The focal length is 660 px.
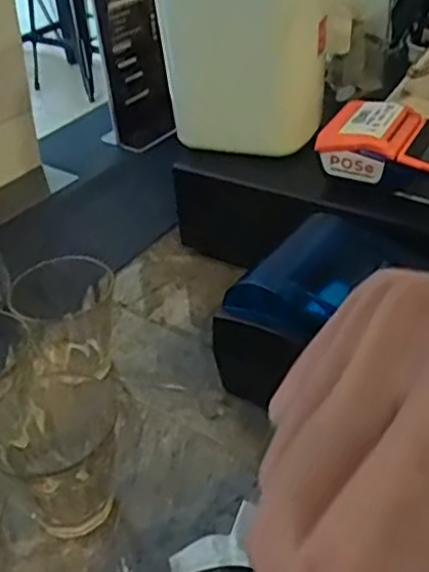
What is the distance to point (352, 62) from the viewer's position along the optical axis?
650 mm

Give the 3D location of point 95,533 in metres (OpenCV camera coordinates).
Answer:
(-0.076, 0.157, 0.434)

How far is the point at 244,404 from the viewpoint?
501 millimetres

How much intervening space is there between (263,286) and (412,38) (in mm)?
468

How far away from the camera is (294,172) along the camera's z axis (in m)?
0.552

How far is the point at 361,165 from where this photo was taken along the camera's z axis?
514mm

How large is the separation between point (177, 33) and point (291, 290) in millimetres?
249

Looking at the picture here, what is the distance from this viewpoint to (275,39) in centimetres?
53.6

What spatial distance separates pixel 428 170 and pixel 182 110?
224mm

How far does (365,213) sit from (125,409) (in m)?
0.241

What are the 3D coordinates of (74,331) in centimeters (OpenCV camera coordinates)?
(-10.9, 3.5, 52.0)

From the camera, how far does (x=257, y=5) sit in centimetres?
51.9

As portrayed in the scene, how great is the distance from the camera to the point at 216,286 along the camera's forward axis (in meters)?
0.613

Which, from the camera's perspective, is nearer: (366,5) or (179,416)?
(179,416)

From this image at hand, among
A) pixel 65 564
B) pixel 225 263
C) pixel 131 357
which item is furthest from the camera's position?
pixel 225 263

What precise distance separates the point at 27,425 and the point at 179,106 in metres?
0.302

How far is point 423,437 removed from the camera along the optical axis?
104 mm

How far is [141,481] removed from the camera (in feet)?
1.519

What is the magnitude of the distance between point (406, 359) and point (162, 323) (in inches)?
18.58

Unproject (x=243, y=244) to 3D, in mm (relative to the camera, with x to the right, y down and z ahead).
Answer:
(27, -39, 616)

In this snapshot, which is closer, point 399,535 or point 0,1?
point 399,535

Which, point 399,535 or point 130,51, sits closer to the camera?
point 399,535

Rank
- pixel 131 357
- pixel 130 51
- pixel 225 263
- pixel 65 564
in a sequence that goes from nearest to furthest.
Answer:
pixel 65 564 < pixel 131 357 < pixel 225 263 < pixel 130 51
